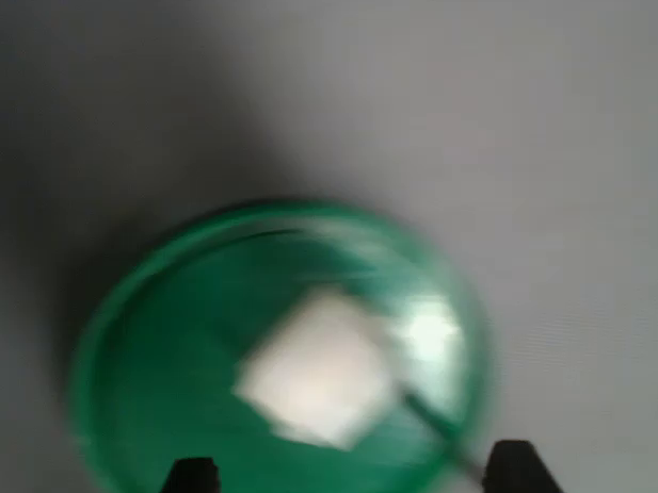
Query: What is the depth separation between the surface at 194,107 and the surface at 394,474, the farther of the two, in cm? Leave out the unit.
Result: 3.9
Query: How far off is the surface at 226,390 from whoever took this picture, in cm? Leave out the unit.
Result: 15.1
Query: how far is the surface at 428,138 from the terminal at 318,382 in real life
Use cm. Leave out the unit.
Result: 6.2
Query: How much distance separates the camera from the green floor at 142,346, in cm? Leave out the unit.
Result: 14.5
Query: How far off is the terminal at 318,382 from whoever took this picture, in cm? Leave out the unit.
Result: 15.4
